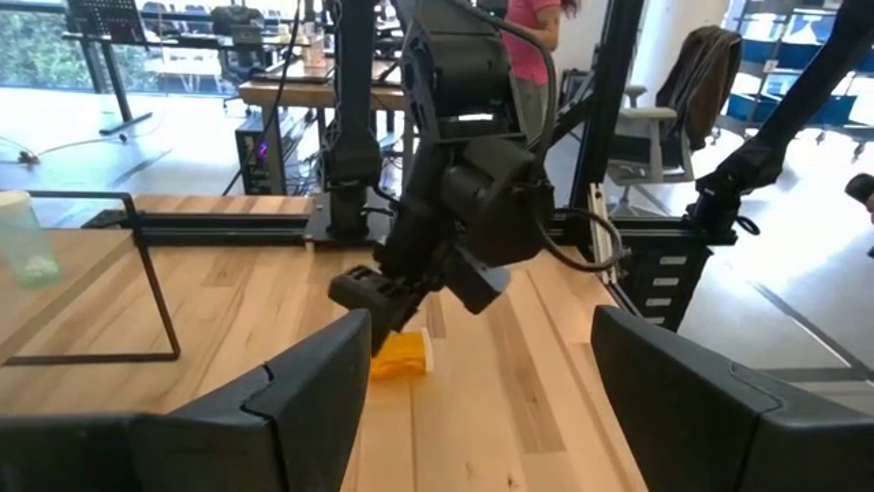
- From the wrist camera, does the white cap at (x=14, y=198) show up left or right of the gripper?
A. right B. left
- B
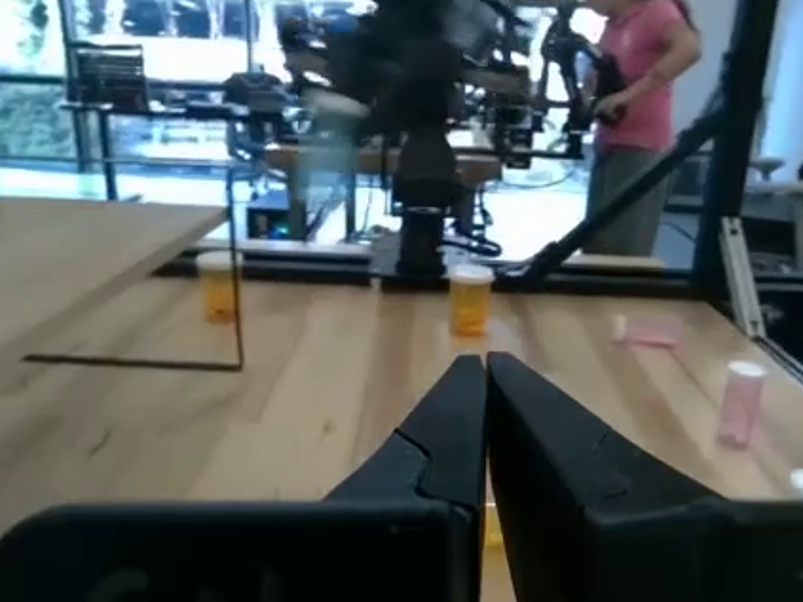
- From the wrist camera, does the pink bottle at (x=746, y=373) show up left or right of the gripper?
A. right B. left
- A
